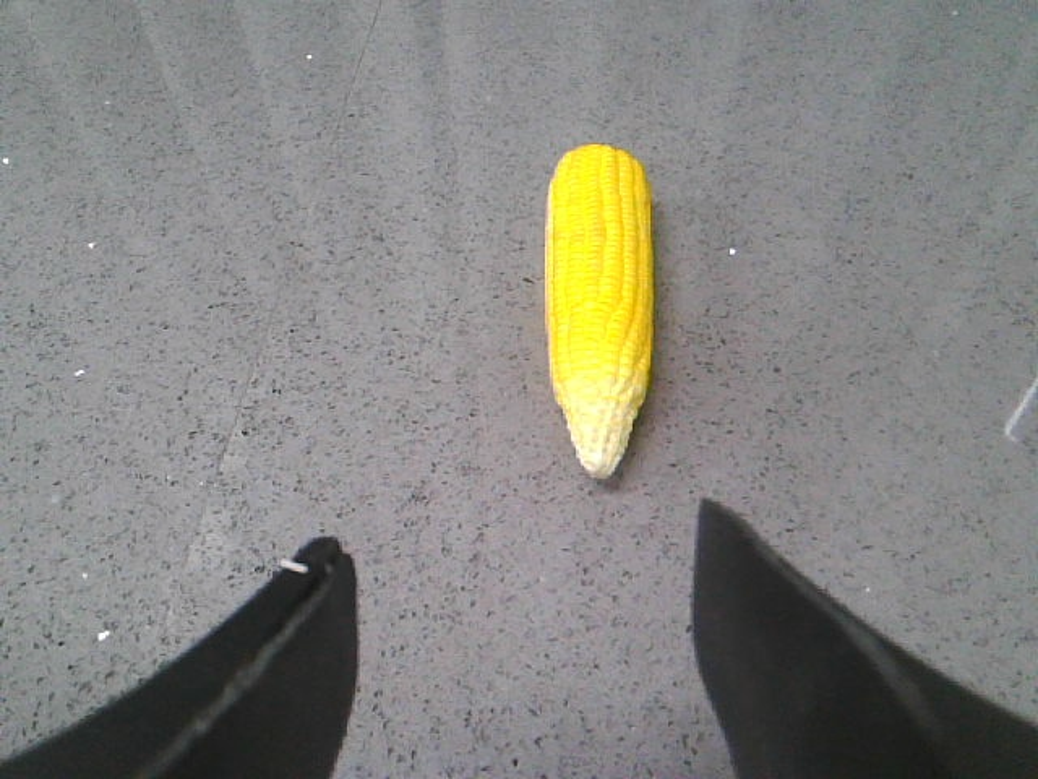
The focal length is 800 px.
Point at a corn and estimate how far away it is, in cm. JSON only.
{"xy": [600, 198], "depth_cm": 36.6}
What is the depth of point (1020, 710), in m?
0.261
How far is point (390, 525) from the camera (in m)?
0.311
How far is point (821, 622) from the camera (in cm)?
8.5
